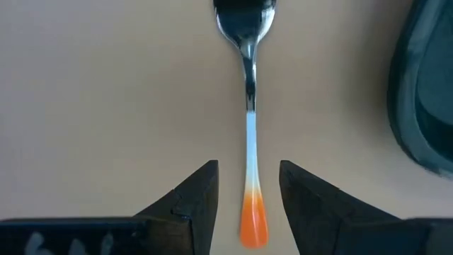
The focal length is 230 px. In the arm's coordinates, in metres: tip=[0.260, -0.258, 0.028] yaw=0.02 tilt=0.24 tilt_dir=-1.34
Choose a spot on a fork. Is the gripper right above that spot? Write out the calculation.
Fork: at (249, 117)
Where the gripper would land: (241, 123)
Error right in the image ≈ 0.004 m
Error up in the image ≈ 0.005 m
Image right, in the arm's axes = (cos(yaw), sin(yaw)) = (cos(0.02), sin(0.02)) = (1.000, 0.020)
Image up, in the arm's axes = (-sin(yaw), cos(yaw)) = (-0.020, 1.000)
Move = error right * image right + error up * image up = 0.004 * (1.000, 0.020) + 0.005 * (-0.020, 1.000) = (0.004, 0.005) m
New position = tip + move = (0.260, -0.258) + (0.004, 0.005) = (0.264, -0.253) m
Length of the move = sqrt(0.004^2 + 0.005^2) = 0.006 m
Lined up (within 0.02 m)? 0.006 < 0.02, so yes
